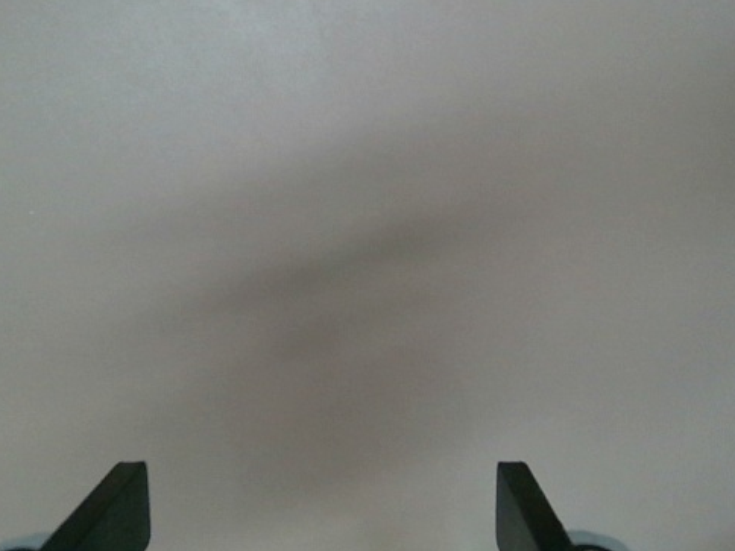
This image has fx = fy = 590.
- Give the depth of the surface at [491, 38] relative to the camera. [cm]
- about 46.7 centimetres
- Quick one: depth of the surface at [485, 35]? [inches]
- about 18.3 inches
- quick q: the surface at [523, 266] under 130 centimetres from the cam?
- yes
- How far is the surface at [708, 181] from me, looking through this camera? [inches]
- about 20.9 inches
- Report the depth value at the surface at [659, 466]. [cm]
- about 63.7 centimetres
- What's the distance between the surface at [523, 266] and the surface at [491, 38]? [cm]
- about 20.1 centimetres
